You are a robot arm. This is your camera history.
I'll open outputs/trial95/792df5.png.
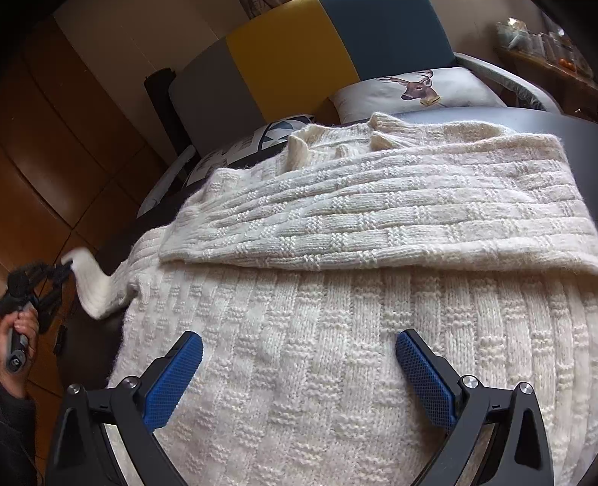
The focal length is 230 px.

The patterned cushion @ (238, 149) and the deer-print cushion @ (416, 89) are 55.2 cm apart.
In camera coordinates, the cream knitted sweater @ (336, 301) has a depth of 11.9 cm.
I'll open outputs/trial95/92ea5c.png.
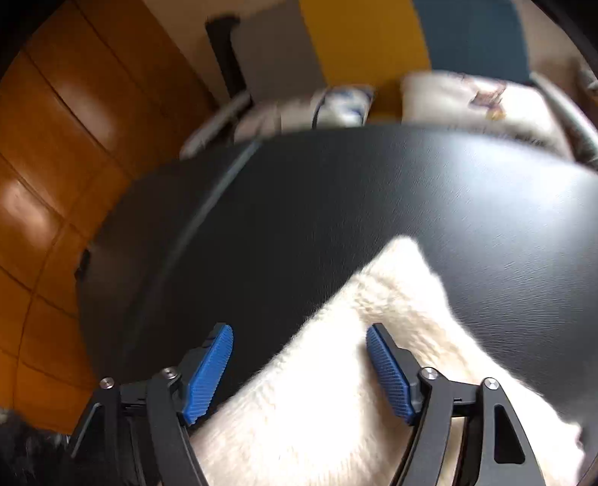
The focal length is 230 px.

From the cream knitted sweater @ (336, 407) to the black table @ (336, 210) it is 17.7 cm.
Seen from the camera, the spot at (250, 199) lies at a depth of 30.2 cm.
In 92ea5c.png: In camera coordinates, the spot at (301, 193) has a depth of 26.4 cm.
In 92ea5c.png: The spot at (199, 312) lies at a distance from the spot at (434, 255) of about 23.1 cm.
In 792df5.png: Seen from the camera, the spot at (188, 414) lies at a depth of 10.2 cm.
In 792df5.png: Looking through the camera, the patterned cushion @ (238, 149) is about 67.8 cm away.
